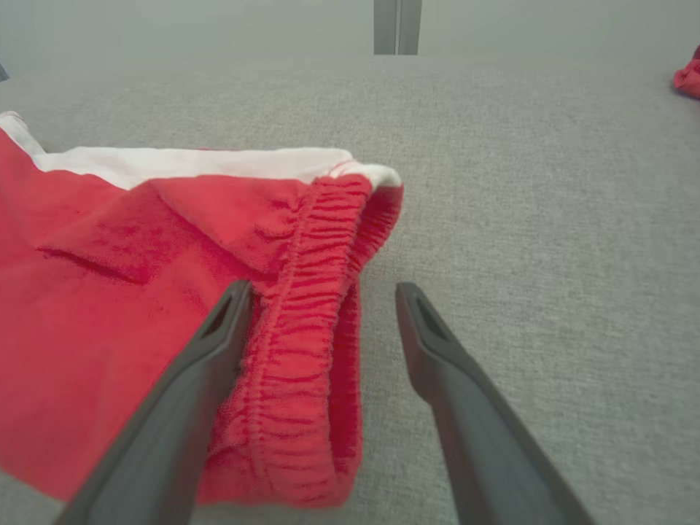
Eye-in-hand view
<question>The waistband at (x=311, y=292) or the spot at (x=147, y=75), farther from camera? Return JSON.</question>
<answer>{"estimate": "spot at (x=147, y=75)"}</answer>
<question>If you measured straight from the spot at (x=147, y=75) to the waistband at (x=311, y=292) with a ruler, what would you get? Use cm. Return JSON.</question>
<answer>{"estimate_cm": 38.6}</answer>
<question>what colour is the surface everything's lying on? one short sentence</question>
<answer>The surface is grey.</answer>
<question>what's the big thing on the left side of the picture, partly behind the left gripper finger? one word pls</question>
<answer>Clothing</answer>
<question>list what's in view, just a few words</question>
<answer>red and white garment, two gripper fingers, grey fabric surface, bit of red at right edge</answer>
